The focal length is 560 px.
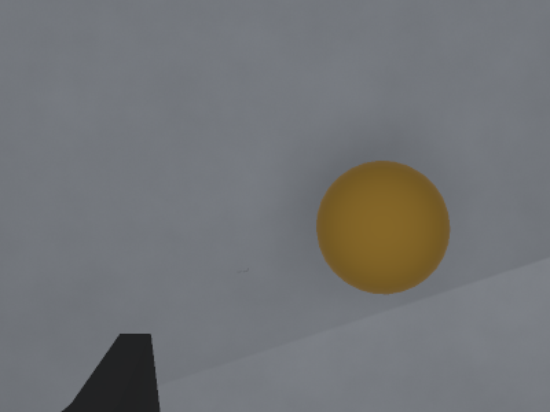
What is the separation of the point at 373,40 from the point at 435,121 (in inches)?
2.21

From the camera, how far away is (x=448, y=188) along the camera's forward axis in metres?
0.308

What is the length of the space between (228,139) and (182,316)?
105mm

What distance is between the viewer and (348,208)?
0.254 metres

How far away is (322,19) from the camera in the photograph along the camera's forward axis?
0.289m

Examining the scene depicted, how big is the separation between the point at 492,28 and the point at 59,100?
0.768 ft

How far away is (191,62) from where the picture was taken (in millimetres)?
295

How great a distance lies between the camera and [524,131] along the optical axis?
30.0 cm

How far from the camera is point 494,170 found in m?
0.305

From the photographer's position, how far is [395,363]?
0.332 metres

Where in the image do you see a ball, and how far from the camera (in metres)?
(382, 227), 0.246 metres

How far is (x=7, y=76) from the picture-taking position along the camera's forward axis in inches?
11.73

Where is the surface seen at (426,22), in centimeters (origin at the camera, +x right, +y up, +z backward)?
(8.1, 9.8, -28.8)

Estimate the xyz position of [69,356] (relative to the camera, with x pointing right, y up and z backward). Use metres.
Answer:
(-0.116, -0.085, -0.333)
